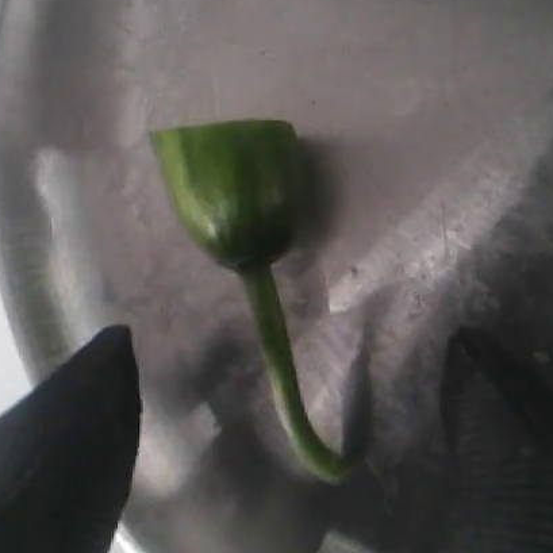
### which way to nudge the arm for the plate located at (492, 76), left or right
right

### Estimate the left/right move needed to align the gripper with the vegetable located at (230, 173). Answer in cm. Positive means right.
-1.2

### Up-down offset from the TCP line to the plate, per the wrist camera? Answer in cm. Count up as positive.
4.8

### What forward advance puts the fingertips level with the plate? Answer in cm.
3.3

